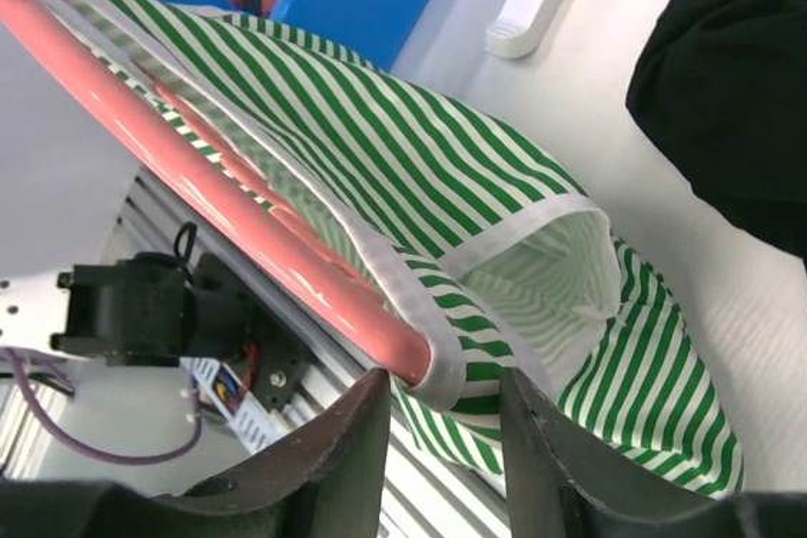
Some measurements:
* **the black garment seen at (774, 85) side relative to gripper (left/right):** right
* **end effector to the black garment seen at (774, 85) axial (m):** 0.164
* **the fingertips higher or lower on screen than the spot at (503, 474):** higher
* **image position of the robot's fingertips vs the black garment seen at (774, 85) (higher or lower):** lower
